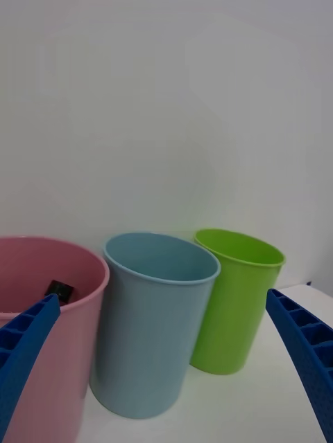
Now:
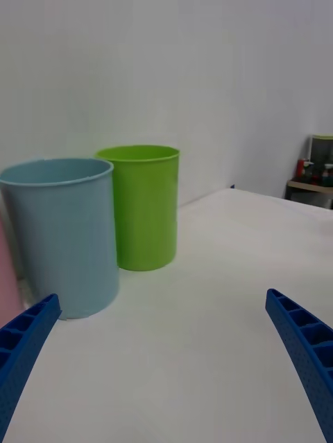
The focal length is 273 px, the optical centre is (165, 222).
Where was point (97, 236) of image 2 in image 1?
[184, 338]
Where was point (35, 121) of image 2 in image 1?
[149, 194]
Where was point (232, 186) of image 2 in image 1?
[309, 283]
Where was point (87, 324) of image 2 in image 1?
[142, 431]
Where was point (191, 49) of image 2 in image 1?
[307, 147]
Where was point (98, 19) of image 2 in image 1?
[233, 114]
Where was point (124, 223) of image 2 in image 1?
[205, 317]
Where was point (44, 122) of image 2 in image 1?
[156, 196]
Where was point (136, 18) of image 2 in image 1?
[266, 115]
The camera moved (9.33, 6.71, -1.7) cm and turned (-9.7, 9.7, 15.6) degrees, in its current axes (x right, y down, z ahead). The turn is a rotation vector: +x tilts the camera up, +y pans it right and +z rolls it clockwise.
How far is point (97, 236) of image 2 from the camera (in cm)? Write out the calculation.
Same point in image 1: (184, 338)
Lens distortion: small
Corrected for the turn = (184, 338) rotated by (9.7, -9.7, -15.6) degrees = (161, 284)
Disparity in x = 161 − 97 = 64 px
Pixels from centre = 161 − 165 = -4 px
Depth = (focal length × move right − pixels from centre × move ahead) / disparity = (273 × 9.33 − (-4) × (-1.7)) / 64 = (2547.09 − 6.8) / 64 = 2540.29 / 64 = 39.7 cm
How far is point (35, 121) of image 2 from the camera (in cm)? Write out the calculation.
Same point in image 1: (149, 194)
Lens distortion: small
Corrected for the turn = (149, 194) rotated by (9.7, -9.7, -15.6) degrees = (87, 157)
Disparity in x = 87 − 35 = 52 px
Pixels from centre = 87 − 165 = -78 px
Depth = (focal length × move right − pixels from centre × move ahead) / disparity = (273 × 9.33 − (-78) × (-1.7)) / 52 = (2547.09 − 132.6) / 52 = 2414.49 / 52 = 46.4 cm
